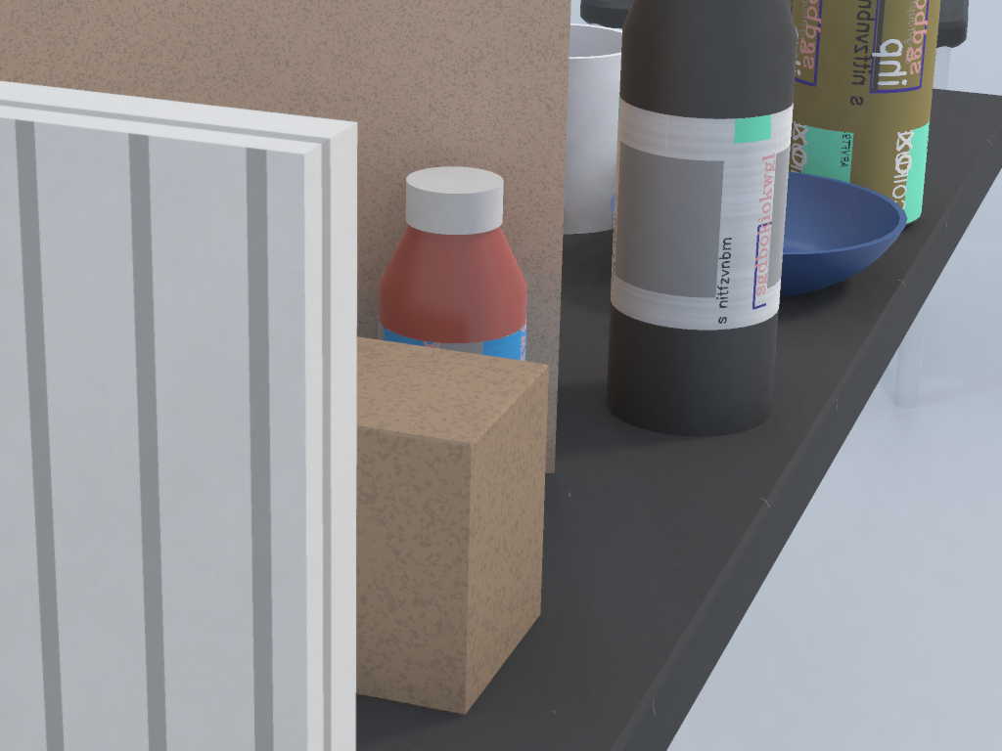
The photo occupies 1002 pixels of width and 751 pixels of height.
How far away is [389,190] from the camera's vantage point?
751mm

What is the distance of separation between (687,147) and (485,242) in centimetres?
10.5

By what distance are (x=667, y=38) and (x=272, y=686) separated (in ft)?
1.471

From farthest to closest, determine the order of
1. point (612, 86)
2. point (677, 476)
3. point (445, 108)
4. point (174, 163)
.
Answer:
point (612, 86)
point (677, 476)
point (445, 108)
point (174, 163)

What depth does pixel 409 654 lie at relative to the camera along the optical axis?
0.635 metres

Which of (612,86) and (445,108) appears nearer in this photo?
(445,108)

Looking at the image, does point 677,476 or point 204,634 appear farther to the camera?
point 677,476

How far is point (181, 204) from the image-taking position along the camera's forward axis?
0.351 metres

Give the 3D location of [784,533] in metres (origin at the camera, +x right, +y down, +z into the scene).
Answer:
(0.097, 0.054, 0.807)

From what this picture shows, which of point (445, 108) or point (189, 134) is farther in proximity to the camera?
point (445, 108)

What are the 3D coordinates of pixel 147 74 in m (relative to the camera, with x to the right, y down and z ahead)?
(-0.109, -0.093, 0.726)

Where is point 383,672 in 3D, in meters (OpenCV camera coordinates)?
(-0.032, 0.081, 0.640)

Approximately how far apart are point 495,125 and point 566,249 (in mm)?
280

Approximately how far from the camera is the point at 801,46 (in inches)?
40.78

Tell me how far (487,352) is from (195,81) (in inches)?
4.88

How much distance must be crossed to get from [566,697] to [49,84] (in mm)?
249

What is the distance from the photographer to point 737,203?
798 millimetres

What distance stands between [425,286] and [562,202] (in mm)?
68

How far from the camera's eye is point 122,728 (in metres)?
0.387

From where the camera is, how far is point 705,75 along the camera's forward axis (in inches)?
30.76

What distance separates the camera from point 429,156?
2.455 ft

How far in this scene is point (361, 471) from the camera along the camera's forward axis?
2.037ft

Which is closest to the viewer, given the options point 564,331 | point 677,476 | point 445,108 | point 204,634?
point 204,634
